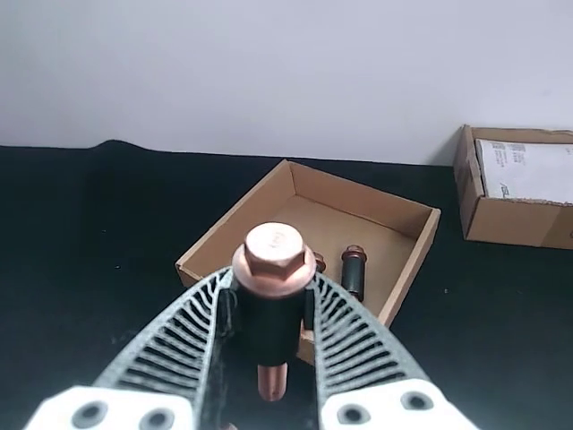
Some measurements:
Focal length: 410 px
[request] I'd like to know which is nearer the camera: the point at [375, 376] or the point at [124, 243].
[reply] point at [375, 376]
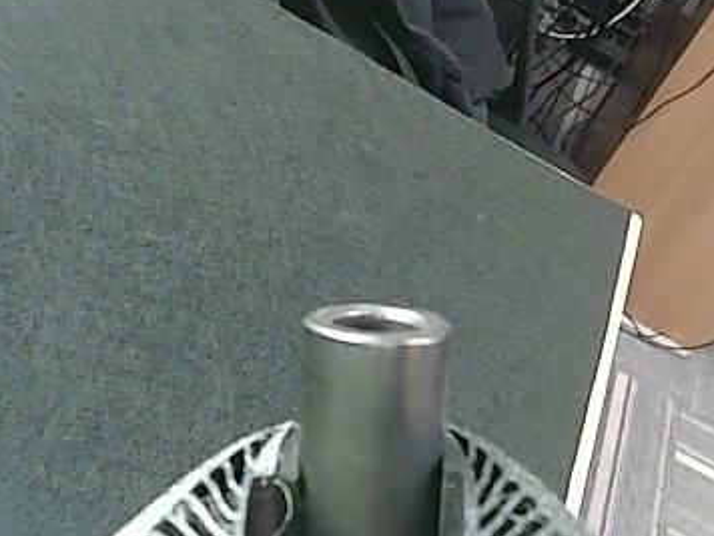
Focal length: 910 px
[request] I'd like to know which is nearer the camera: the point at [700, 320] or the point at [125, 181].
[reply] point at [125, 181]
